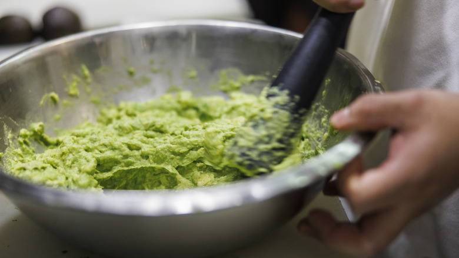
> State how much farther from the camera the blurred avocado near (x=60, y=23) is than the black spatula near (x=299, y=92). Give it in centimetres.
39.7
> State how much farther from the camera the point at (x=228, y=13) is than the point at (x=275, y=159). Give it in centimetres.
50.7
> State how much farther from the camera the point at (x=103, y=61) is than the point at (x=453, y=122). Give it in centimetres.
26.2
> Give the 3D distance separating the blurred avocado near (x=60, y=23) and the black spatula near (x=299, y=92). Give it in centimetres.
56.3
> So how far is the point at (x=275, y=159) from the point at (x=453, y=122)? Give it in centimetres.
16.6
